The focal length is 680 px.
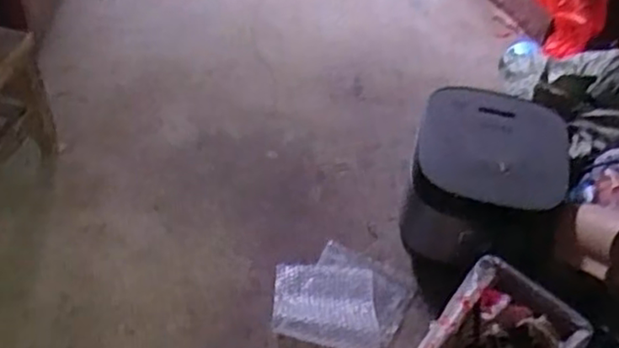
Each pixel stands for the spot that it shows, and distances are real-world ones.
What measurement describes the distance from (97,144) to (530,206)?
804mm

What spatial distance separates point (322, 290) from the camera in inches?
47.54

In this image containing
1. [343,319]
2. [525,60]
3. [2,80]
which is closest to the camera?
[343,319]

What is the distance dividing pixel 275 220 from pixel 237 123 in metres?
0.27

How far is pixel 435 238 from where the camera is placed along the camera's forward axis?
118.1 cm

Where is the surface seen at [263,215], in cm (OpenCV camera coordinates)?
(-9.2, 8.1, 133.0)

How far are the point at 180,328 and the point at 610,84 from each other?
2.976 ft

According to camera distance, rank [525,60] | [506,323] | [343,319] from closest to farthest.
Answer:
[506,323]
[343,319]
[525,60]

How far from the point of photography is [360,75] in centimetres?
163.4

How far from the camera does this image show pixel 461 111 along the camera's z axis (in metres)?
1.22

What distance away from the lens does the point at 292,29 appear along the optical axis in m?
1.76

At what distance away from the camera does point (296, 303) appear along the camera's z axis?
1173 millimetres

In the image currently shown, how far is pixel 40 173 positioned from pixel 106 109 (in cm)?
18.0

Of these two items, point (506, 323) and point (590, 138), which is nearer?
point (506, 323)

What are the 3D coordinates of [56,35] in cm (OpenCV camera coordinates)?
(-60.0, -32.6, 159.2)

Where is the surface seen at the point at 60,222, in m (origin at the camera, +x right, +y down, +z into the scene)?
(-0.456, 0.088, 1.224)

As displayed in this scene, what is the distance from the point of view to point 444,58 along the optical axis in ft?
5.76

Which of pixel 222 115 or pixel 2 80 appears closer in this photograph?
pixel 2 80

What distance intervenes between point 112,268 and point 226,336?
247mm

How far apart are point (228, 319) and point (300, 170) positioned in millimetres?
381

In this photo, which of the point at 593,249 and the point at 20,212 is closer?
the point at 593,249

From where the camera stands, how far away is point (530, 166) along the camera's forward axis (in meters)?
1.10

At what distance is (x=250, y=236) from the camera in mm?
1278
